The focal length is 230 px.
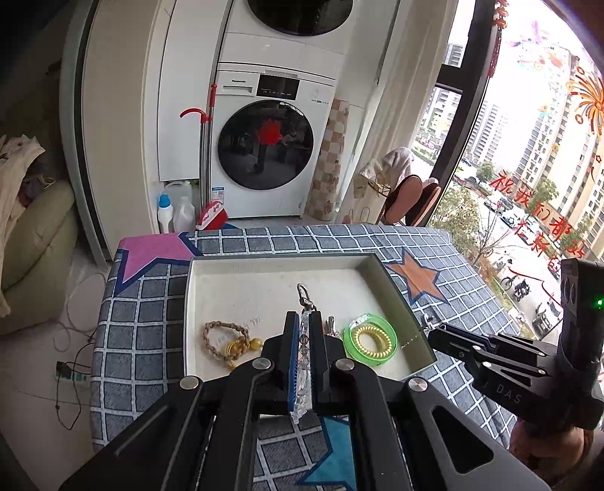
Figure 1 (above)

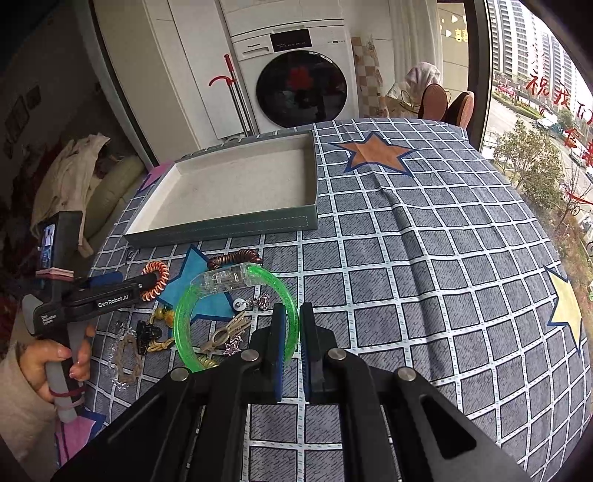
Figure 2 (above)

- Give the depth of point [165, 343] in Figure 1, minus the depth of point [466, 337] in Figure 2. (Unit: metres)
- 0.084 metres
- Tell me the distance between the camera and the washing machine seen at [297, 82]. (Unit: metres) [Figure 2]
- 0.956 metres
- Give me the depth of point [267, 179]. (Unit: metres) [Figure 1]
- 1.195 metres
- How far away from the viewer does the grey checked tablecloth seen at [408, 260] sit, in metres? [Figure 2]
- 0.205 metres
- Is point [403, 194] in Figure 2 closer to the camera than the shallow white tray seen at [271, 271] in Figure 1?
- Yep
